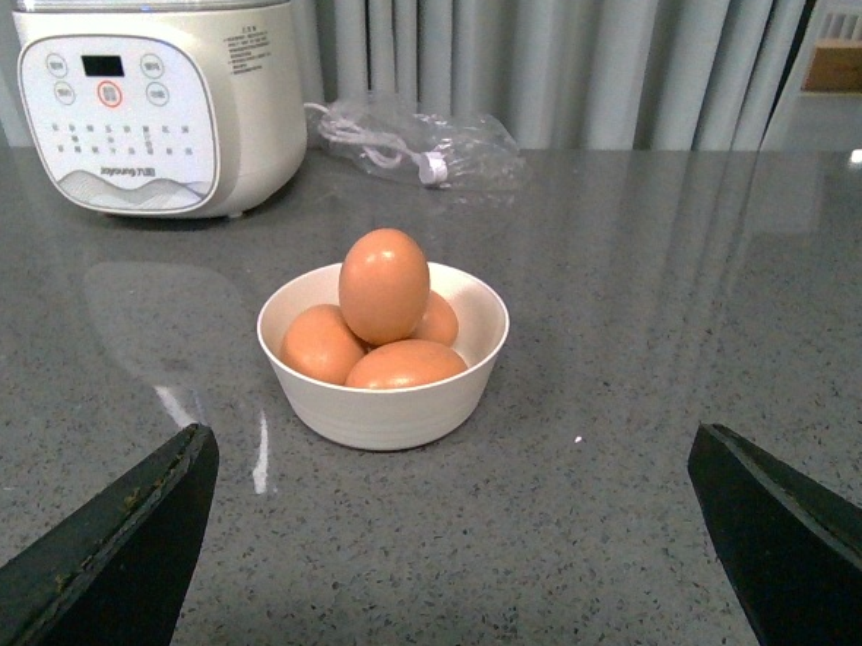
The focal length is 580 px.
With 200 millimetres more along my pointing direction, would I still be short of the smooth orange-brown egg at (322, 347)?
[a] No [b] Yes
Answer: [a]
To center the gripper on the smooth orange-brown egg at (322, 347), go left or right?
[a] right [b] left
Answer: [b]
Estimate how far from the lens the white bowl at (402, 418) is.
[a] 144 millimetres [b] 243 millimetres [c] 86 millimetres [d] 51 millimetres
Answer: [b]
how far is the white bowl off the gripper centerline, left or right?
Answer: left by 6 millimetres
